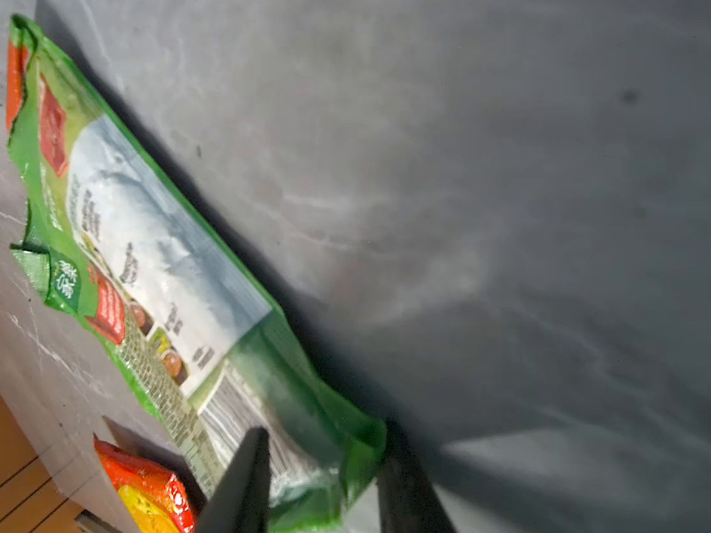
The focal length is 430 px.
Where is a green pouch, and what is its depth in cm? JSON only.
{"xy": [121, 255], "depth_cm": 10.8}
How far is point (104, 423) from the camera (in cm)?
26.4
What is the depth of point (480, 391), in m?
0.08
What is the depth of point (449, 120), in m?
0.06
